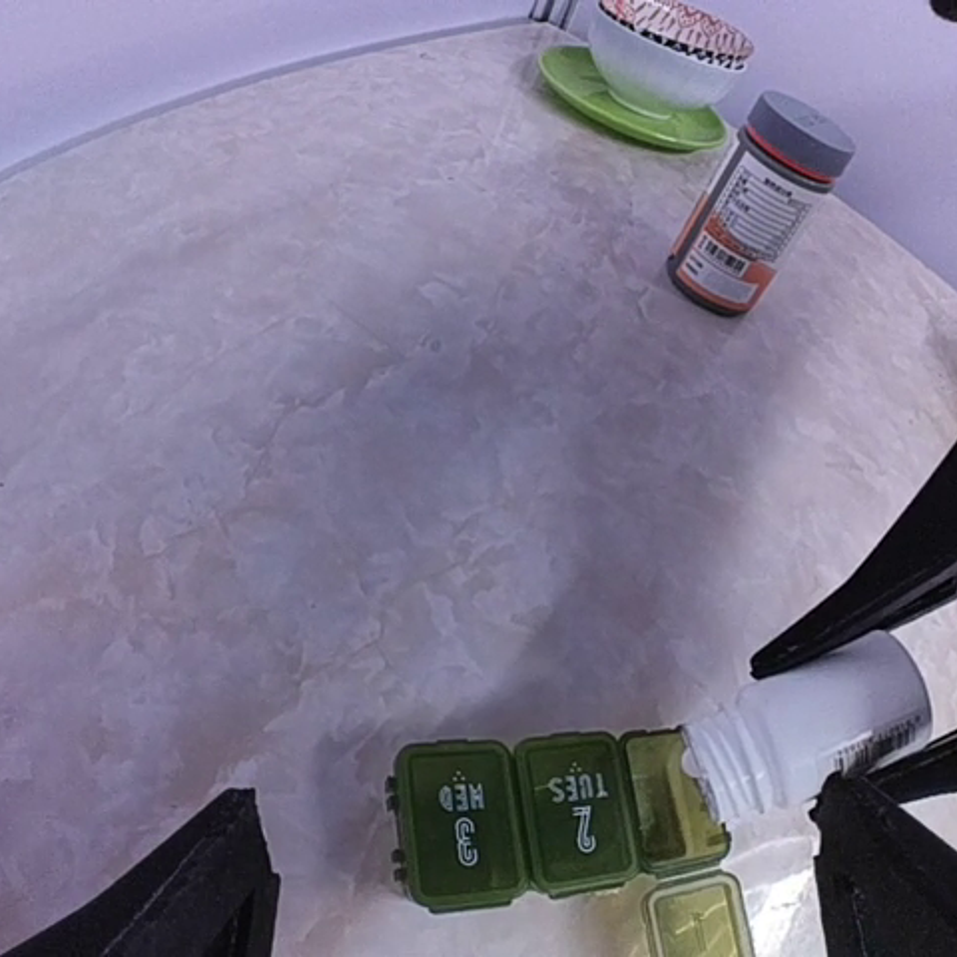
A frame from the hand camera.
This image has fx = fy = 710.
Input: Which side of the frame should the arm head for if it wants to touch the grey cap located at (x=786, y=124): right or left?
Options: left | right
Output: right
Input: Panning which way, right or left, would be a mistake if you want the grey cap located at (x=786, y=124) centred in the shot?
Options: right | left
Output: left
